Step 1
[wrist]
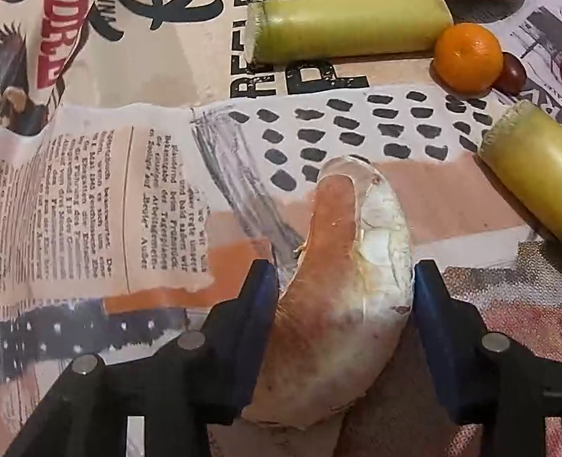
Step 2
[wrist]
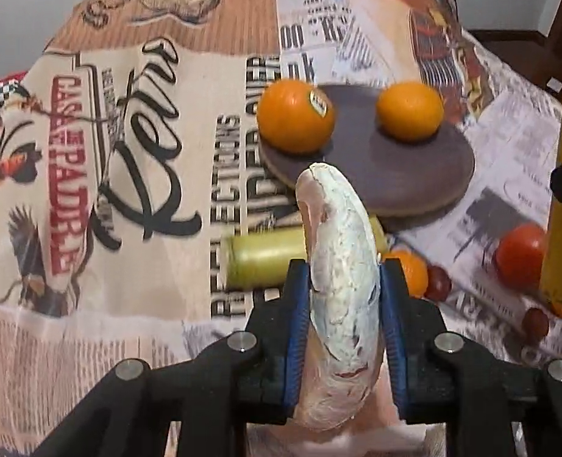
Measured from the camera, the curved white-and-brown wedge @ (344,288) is 10 centimeters away.
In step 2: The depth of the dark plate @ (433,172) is 31 centimeters.
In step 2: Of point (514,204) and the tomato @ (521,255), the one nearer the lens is the tomato @ (521,255).
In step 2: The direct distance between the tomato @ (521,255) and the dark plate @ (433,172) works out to 11 centimeters.
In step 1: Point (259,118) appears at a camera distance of 17 centimeters.
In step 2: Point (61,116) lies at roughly 34 centimeters from the camera.
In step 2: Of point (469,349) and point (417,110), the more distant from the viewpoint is point (417,110).
